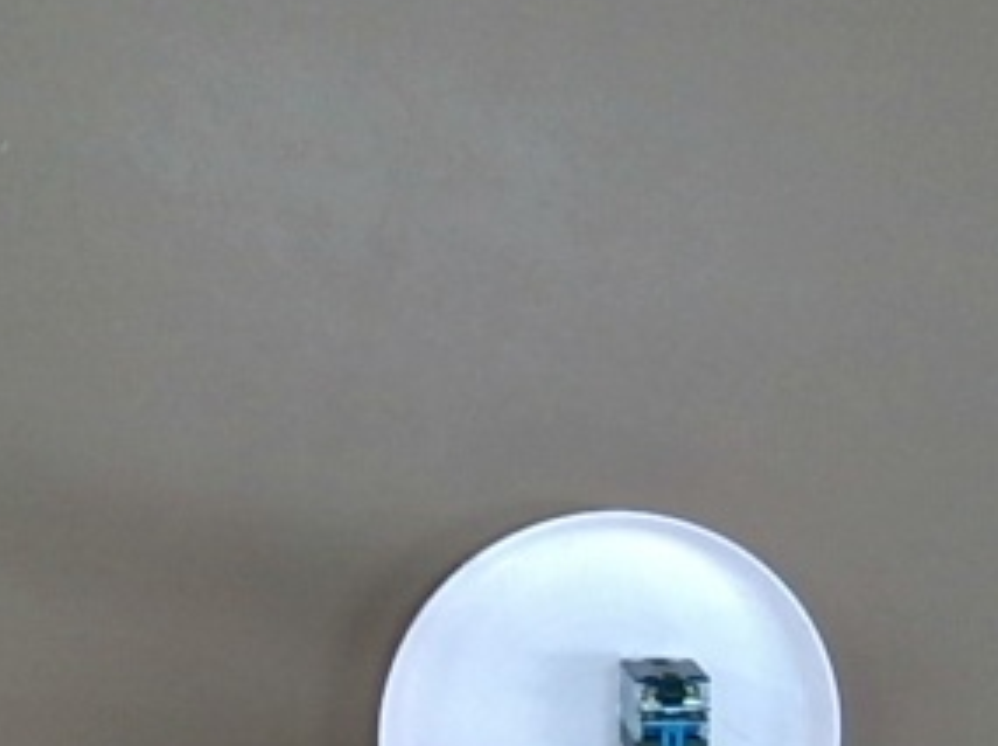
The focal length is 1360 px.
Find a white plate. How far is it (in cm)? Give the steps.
Location: (499, 723)
Endpoints: (379, 735), (838, 735)
Size in the image = 838 - 379 = 459 px
Actual size ≈ 18.5 cm
Distance = focal length · actual size / size in the image = 1360 · 18.5 / 459 = 54.8 cm
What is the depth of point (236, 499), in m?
0.55
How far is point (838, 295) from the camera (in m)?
0.54
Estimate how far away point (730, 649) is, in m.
0.55
